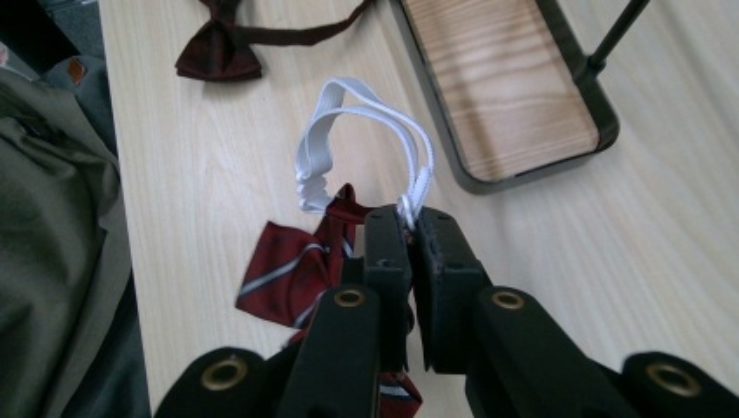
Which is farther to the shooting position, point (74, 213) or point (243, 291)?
point (74, 213)

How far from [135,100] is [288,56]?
12.4 centimetres

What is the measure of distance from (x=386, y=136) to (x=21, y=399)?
0.339 meters

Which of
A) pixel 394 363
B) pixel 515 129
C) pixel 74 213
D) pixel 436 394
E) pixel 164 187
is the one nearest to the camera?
pixel 394 363

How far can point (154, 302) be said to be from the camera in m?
0.253

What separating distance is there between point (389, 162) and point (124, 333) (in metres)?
0.277

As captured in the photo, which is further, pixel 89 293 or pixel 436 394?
pixel 89 293

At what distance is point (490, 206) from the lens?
25.1cm

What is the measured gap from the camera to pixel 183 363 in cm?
24.2

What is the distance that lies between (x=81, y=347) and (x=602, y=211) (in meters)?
0.419

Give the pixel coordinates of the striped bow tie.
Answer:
[288,272]

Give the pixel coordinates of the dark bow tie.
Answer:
[216, 53]

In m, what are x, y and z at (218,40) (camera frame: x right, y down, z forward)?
(-0.109, -0.121, 0.272)

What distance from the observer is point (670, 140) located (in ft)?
0.816

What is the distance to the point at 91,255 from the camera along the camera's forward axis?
329 mm

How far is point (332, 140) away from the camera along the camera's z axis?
0.886 feet

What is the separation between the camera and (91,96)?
34.6 cm

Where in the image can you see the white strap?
[349, 114]

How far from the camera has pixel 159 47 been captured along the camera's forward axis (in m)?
0.302

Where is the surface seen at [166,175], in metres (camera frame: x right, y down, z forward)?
(-0.147, -0.024, 0.274)
